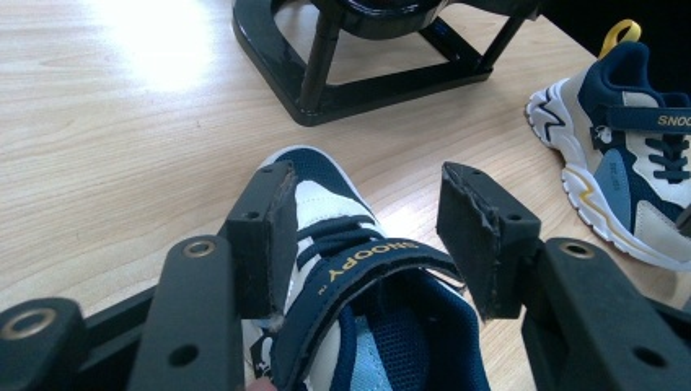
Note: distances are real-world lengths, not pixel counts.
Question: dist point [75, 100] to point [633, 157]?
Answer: About 0.438 m apart.

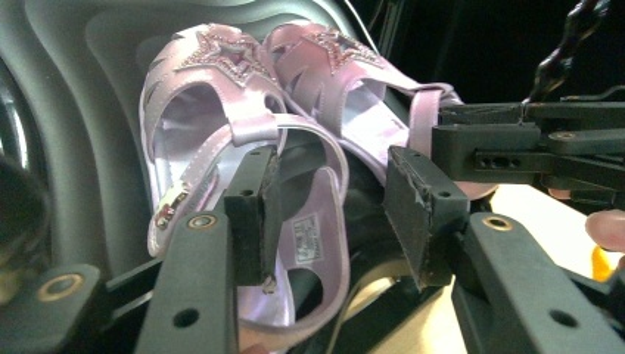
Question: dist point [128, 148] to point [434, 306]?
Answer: About 0.272 m apart.

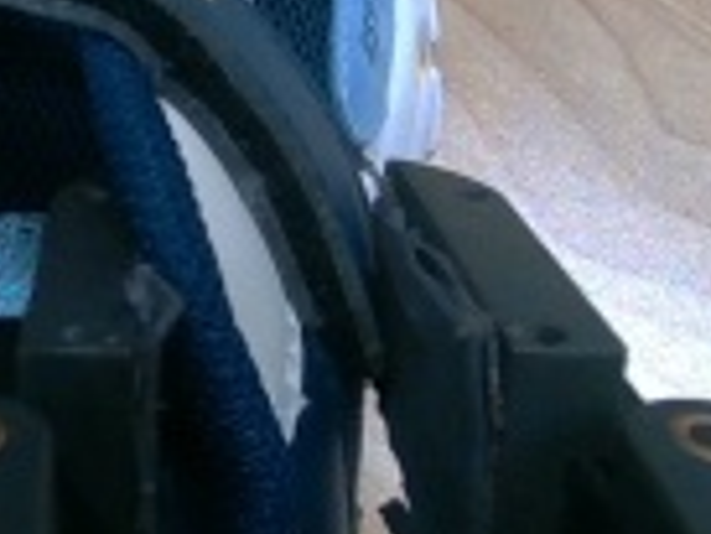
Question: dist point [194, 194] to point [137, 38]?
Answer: About 0.013 m apart.

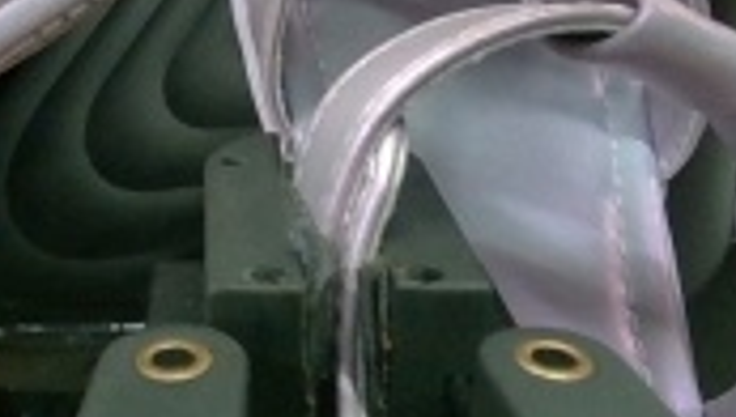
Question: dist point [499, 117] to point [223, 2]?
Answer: About 0.172 m apart.

